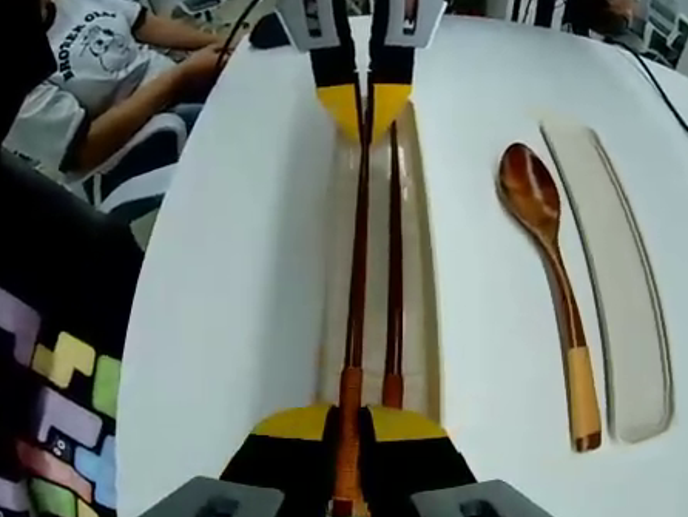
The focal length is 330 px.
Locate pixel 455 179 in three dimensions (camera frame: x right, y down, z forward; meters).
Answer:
(0.070, -0.049, 0.191)

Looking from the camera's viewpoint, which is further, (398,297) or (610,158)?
(610,158)

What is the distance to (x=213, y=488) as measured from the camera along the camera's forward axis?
5.3 cm

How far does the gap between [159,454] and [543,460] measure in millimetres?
192

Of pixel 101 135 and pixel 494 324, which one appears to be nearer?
pixel 494 324

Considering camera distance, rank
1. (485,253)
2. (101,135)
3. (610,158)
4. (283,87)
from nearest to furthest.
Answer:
(485,253) → (610,158) → (283,87) → (101,135)

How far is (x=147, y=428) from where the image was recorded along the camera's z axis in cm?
13.6

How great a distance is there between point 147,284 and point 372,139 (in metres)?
0.17

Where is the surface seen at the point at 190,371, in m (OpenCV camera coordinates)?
(-0.081, 0.059, 0.151)

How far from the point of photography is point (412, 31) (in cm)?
13.0

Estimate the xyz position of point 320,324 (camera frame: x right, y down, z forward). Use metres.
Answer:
(-0.012, 0.032, 0.156)

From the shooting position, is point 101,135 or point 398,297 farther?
point 101,135

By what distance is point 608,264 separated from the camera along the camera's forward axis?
150 mm

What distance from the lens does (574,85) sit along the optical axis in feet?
0.79

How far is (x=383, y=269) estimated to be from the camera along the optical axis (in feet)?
0.55

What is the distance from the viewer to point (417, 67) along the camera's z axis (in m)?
0.26

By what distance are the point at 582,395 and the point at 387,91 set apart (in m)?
0.19

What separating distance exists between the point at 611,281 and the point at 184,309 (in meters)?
0.25

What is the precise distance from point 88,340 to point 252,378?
5.54 inches

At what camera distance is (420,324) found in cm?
15.0

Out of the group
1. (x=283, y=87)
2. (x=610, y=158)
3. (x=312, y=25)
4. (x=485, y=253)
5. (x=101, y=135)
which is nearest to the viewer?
(x=312, y=25)

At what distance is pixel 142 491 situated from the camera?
117mm

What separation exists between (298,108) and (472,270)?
185 mm
